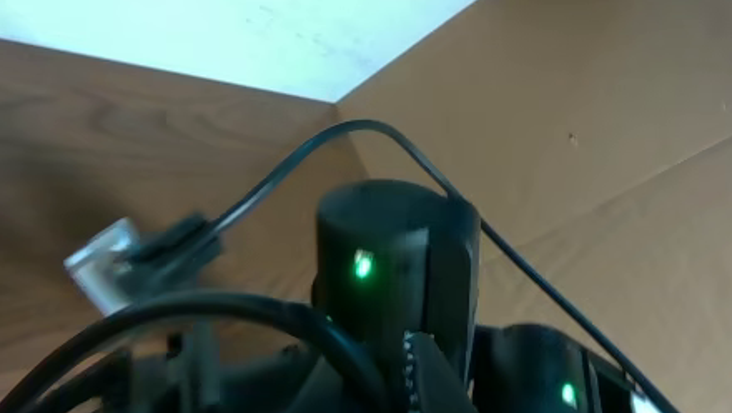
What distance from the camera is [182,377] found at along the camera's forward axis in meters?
0.23

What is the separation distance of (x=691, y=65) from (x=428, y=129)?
43.6cm

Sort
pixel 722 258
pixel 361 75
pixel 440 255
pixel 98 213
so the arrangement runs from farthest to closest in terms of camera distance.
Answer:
pixel 361 75 → pixel 722 258 → pixel 98 213 → pixel 440 255

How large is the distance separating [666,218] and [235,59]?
27.48 inches

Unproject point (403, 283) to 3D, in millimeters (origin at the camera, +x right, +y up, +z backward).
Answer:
(14, -28, -201)

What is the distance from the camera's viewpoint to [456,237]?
201 mm

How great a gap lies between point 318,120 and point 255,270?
40.4 cm

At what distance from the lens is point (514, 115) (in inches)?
36.16

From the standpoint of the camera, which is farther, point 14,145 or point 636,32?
point 636,32

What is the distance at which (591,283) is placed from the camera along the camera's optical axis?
885 millimetres

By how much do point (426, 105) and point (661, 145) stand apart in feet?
1.31

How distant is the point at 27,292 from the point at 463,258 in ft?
1.32

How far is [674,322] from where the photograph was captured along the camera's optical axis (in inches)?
32.79

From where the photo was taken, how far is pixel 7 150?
49.2 cm

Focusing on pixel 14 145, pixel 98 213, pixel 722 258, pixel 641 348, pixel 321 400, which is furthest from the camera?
pixel 641 348

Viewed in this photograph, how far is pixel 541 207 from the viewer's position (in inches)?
35.89

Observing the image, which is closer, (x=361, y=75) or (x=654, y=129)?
(x=654, y=129)

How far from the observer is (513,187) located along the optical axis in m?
0.93

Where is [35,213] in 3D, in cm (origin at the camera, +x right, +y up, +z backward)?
(-29.2, -0.6, -48.7)

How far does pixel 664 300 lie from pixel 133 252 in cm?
84.8

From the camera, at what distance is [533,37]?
894 mm

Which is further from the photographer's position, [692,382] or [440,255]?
[692,382]

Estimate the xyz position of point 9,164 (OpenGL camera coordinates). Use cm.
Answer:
(-31.8, 3.9, -48.8)
